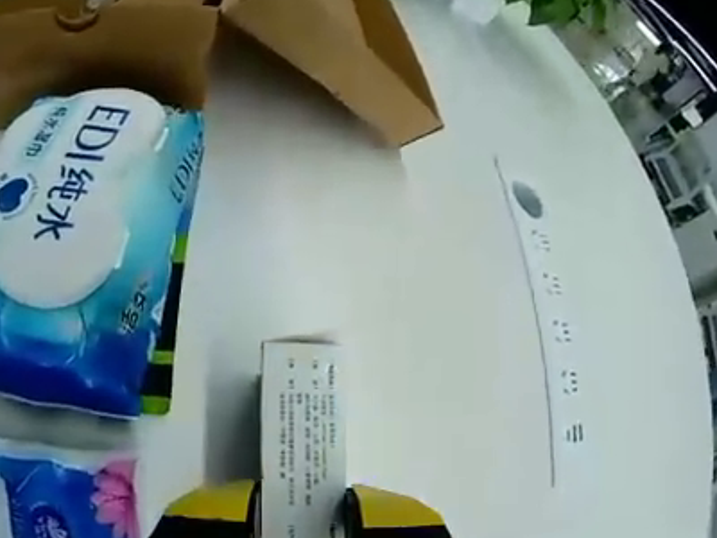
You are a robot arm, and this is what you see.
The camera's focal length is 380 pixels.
Q: Distance of the narrow white printed carton located at x=302, y=485 from the lens?
a: 3.8 inches b: 0.9 inches c: 1.5 inches d: 2.4 inches
A: a
Q: Check which of the spot at pixel x=219, y=58 and the spot at pixel x=631, y=305 is farther from the camera.
a: the spot at pixel x=631, y=305 b: the spot at pixel x=219, y=58
A: a
Q: Check if the white power strip located at x=544, y=323 is closer to camera than the spot at pixel x=282, y=416.
a: Yes b: No
A: b
Q: Could you estimate how far the spot at pixel x=565, y=196 is from the camera?
a: 15.3 inches b: 7.8 inches c: 30.0 inches
A: a
Q: What's the camera depth reading for the spot at pixel x=336, y=366?
a: 9.7 inches b: 4.5 inches
A: b
Q: Estimate depth: the spot at pixel x=61, y=352.
a: 2.0 inches b: 1.0 inches c: 3.7 inches
A: c
Q: What's the straight distance from the white power strip located at x=544, y=323 over to the narrow white printed carton located at x=302, y=485?
a: 86.9 inches b: 9.8 inches c: 41.9 inches d: 20.2 inches
A: b
Q: Is it more than 3.5 inches from the camera to the spot at pixel x=129, y=171?
a: Yes b: No
A: a
